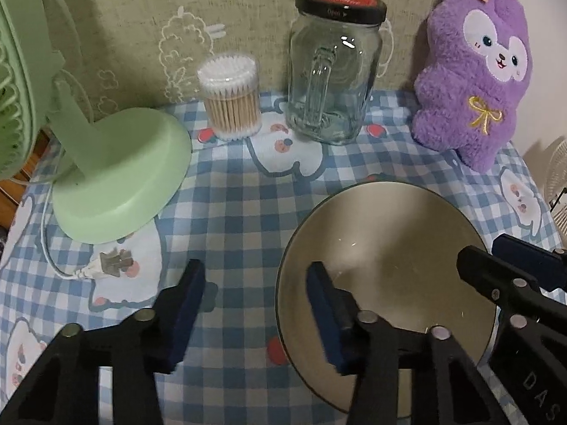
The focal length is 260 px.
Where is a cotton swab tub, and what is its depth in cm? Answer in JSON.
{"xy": [232, 94], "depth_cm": 21.1}
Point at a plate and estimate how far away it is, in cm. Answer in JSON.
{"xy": [386, 283], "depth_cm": 14.1}
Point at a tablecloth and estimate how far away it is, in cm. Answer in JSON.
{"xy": [242, 199], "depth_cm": 21.8}
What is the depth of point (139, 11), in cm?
19.4
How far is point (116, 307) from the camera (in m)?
0.172
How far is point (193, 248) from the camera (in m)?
0.197
